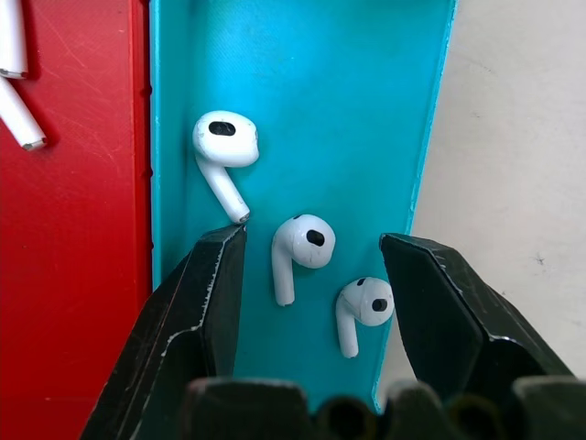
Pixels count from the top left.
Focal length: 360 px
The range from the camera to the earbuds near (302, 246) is 0.099 m.
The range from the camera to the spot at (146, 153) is 0.089 m.
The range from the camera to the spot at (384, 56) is 0.099 m.
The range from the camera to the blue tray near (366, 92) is 0.101 m.
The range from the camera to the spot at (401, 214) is 0.111 m.
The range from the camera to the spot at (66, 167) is 0.094 m.
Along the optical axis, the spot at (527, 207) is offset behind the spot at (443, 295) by 0.049 m.
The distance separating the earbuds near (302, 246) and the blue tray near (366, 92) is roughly 0.046 m.
